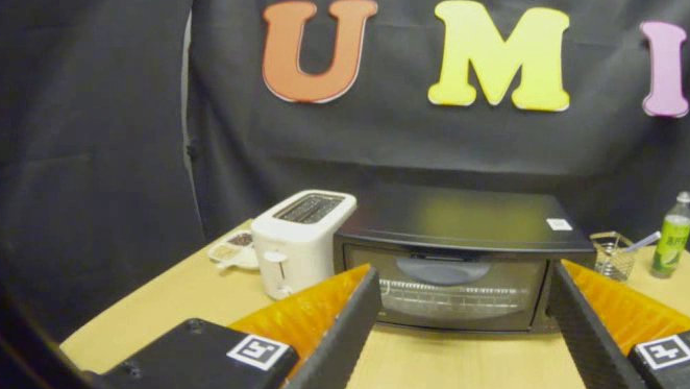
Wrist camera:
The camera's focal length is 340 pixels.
the small white plate at (235, 249) depth value (mm): 690
the black toaster oven at (460, 259) camera distance (mm): 381
the upright green bottle at (673, 236) to the white pop-up toaster at (301, 240) straight line (mm): 653
farther from lens, the upright green bottle at (673, 236) or point (256, 321): upright green bottle at (673, 236)
depth of the white pop-up toaster at (301, 240) (mm): 475
nearer the camera, point (302, 142) or the bench at (460, 384): bench at (460, 384)
point (552, 14) z-depth (mm): 581
point (672, 332) distance from lens (mm): 57
